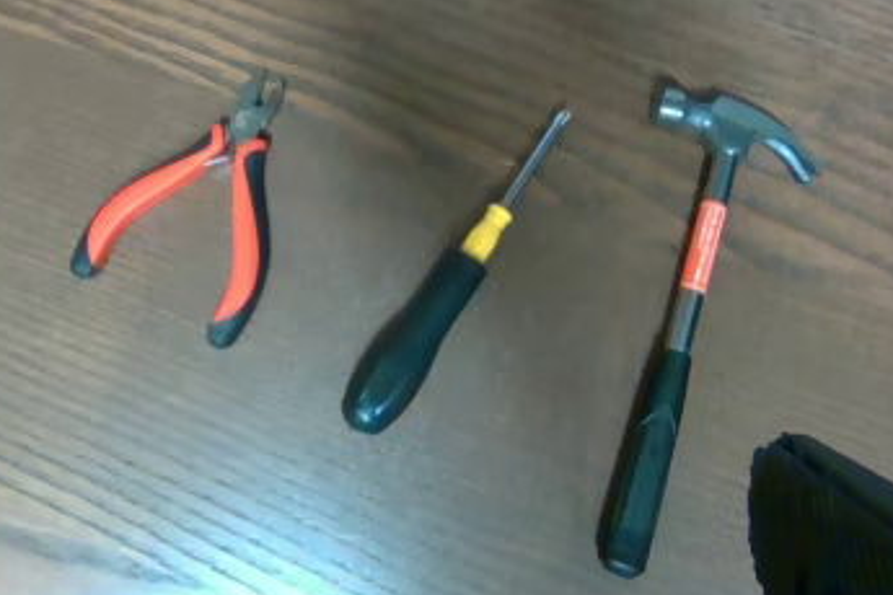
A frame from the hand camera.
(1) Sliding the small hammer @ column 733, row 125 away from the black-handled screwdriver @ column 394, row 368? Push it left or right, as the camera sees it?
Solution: Right
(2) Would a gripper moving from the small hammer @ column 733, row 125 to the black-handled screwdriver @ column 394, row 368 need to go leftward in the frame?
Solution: Yes
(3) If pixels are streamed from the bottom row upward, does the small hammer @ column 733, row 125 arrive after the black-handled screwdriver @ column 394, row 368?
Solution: Yes
